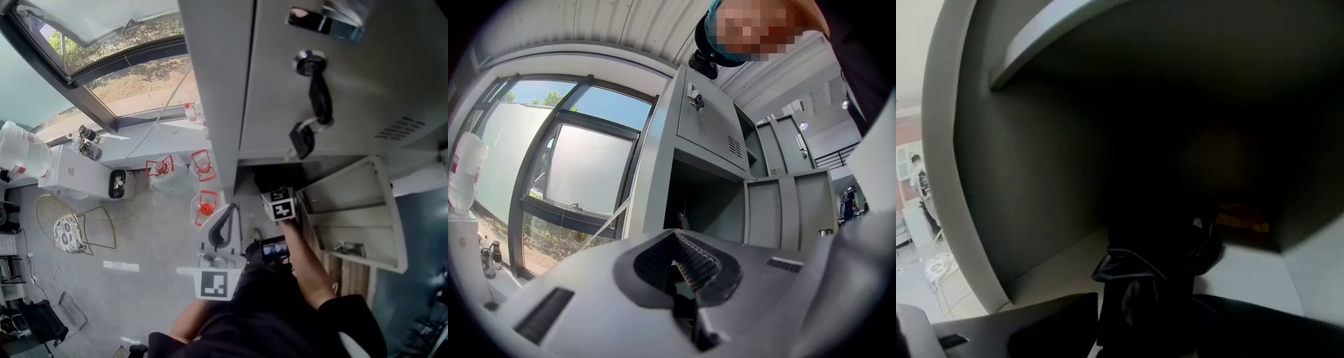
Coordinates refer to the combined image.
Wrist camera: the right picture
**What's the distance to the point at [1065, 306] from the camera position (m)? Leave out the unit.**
0.064

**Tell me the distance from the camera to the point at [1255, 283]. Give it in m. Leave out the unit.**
0.117

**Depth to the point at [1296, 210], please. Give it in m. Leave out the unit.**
0.138

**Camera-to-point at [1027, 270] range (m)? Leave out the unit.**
0.165

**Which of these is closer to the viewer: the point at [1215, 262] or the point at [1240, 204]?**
point at [1215, 262]

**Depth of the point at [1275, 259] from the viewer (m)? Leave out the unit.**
0.139

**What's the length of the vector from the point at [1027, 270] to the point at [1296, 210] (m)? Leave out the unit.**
0.359

